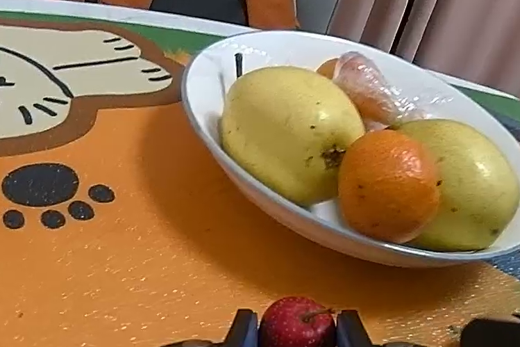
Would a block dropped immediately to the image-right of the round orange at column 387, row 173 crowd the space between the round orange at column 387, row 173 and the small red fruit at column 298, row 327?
no
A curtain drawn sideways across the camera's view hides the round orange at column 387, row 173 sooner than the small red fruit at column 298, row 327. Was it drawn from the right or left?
right
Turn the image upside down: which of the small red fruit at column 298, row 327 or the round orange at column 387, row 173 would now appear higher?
the small red fruit
